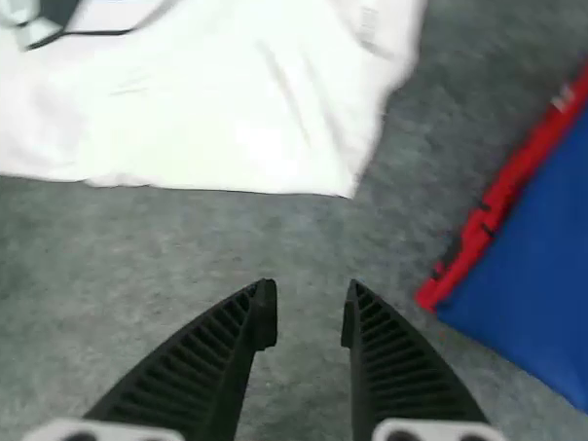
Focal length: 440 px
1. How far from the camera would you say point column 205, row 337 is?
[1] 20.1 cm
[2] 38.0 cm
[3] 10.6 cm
3
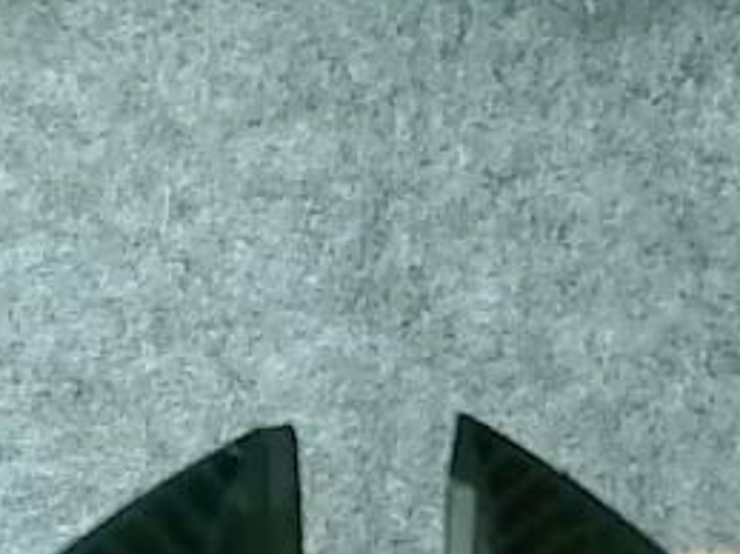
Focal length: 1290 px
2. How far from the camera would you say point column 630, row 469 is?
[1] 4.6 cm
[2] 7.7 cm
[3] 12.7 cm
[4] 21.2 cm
4
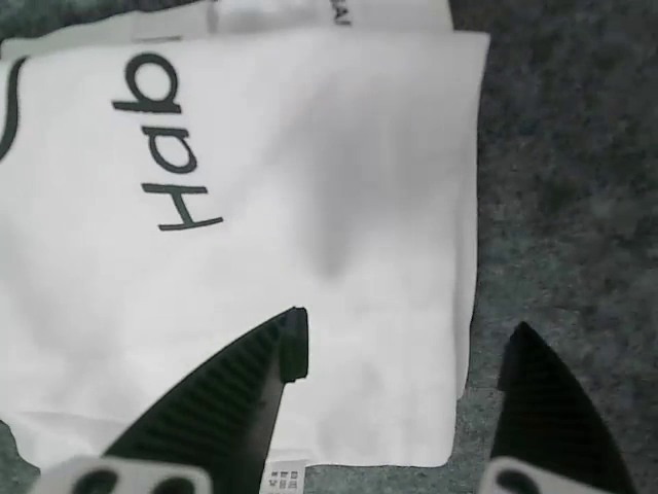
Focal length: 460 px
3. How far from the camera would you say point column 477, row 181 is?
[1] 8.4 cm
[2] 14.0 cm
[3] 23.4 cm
2
